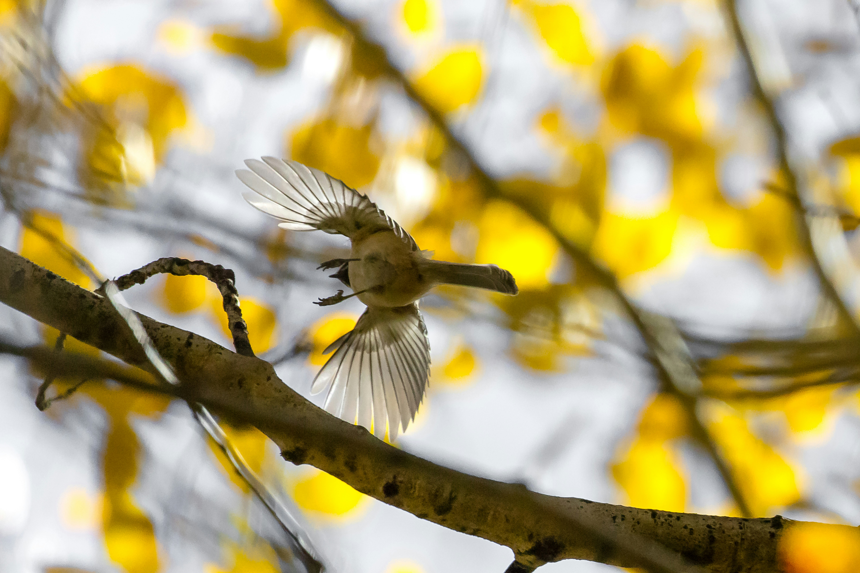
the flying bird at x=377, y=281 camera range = 38 centimeters
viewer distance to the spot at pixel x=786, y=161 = 48 centimeters
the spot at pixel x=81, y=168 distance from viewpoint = 43 centimeters
